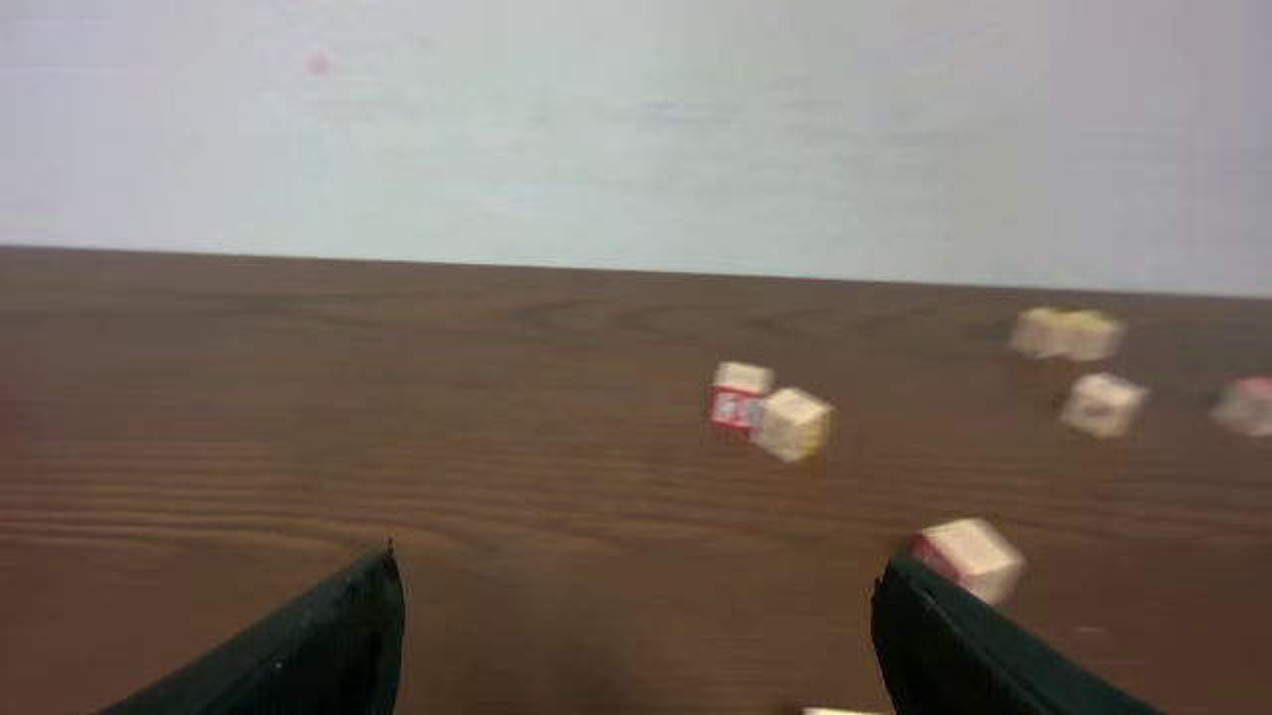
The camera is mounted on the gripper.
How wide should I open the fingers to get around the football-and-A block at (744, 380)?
about 1.2 in

